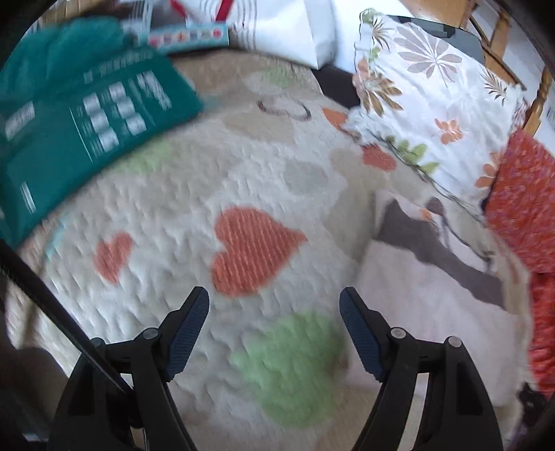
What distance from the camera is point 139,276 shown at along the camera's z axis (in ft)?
0.458

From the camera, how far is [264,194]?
22.5 centimetres

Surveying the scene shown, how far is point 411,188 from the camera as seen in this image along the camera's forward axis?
327mm

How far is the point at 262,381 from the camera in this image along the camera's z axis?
12.3 centimetres

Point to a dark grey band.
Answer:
(432, 247)

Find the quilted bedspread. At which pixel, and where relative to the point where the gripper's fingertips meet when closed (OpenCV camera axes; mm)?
(194,215), offset (-72, -50, 53)

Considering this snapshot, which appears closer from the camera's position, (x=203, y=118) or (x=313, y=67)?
(x=203, y=118)

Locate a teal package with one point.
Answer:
[80,138]

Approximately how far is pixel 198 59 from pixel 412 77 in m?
0.449

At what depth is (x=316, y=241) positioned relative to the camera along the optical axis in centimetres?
20.3

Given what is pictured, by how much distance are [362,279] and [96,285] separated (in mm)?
238

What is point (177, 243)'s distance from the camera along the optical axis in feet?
0.539

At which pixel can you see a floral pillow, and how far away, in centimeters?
(426,104), 30.4 centimeters

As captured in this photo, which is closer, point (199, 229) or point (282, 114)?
point (199, 229)

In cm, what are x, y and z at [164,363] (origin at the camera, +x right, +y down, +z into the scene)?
(-3.9, 4.6, 5.7)

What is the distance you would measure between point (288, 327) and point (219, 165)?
0.588 ft

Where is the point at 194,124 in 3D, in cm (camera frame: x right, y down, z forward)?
(-11.2, -15.2, 25.5)

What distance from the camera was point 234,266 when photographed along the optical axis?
17.0 centimetres

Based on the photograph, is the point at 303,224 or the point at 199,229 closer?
the point at 199,229

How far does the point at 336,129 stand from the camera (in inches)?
14.14

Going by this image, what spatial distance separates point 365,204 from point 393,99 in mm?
277
